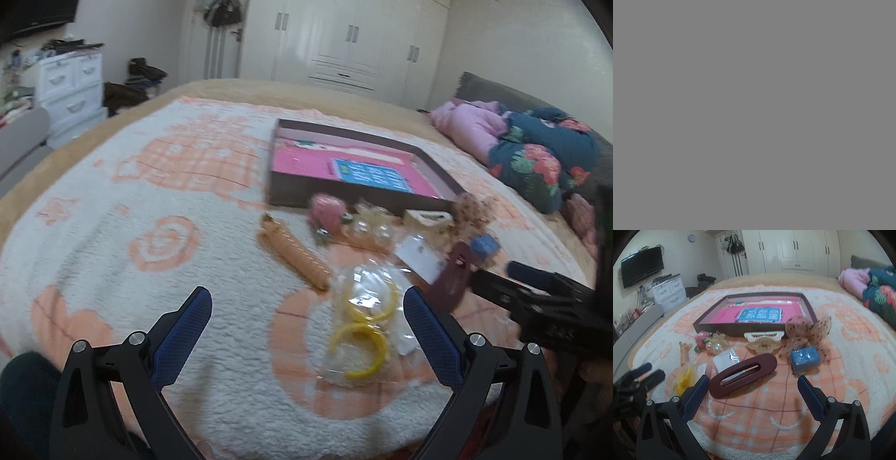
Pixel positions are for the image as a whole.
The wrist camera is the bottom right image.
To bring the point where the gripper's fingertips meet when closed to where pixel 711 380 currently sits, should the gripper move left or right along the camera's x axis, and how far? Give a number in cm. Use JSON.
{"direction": "left", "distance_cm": 6.0}

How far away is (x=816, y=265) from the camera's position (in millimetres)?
1677

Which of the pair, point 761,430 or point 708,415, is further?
point 708,415

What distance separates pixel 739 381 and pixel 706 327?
0.171 metres

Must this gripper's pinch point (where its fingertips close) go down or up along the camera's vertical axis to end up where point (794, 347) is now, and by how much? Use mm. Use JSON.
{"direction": "up", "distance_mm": 35}

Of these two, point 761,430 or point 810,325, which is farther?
point 810,325

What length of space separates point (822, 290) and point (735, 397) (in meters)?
0.680

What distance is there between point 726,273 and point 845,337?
3602 millimetres

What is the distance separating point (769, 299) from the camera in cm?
37.7

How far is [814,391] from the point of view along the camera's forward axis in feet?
0.249

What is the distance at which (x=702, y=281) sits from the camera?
1.891 meters

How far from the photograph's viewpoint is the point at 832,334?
0.201m

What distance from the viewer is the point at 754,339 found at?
0.627 ft

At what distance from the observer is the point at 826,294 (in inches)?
16.51

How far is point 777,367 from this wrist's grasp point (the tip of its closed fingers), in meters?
0.053

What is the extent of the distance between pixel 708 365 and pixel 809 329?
191mm

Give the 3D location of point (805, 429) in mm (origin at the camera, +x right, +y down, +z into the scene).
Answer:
(61, 97, 89)

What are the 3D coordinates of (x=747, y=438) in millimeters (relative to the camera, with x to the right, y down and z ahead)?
(-7, 108, 94)

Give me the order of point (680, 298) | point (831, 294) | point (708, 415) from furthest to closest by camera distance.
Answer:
point (680, 298) → point (831, 294) → point (708, 415)

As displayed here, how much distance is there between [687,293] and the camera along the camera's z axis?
136.1cm

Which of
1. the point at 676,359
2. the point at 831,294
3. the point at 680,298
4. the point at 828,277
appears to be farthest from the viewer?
the point at 828,277

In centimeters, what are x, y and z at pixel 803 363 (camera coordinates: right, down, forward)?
(7.0, 2.3, 13.9)

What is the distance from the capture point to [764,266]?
6.787ft

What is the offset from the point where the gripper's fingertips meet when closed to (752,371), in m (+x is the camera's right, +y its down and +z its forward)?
(-0.002, -0.002, 0.020)

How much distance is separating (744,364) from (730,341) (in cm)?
10.1

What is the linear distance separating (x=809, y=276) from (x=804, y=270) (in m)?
1.371

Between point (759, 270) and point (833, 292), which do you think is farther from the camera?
point (759, 270)
